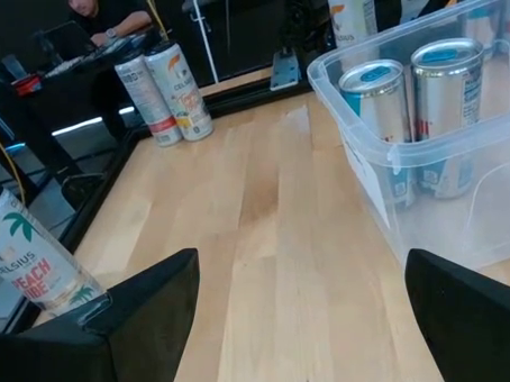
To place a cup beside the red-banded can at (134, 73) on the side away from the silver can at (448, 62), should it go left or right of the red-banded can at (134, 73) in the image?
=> left
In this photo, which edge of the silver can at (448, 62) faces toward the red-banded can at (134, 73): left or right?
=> left
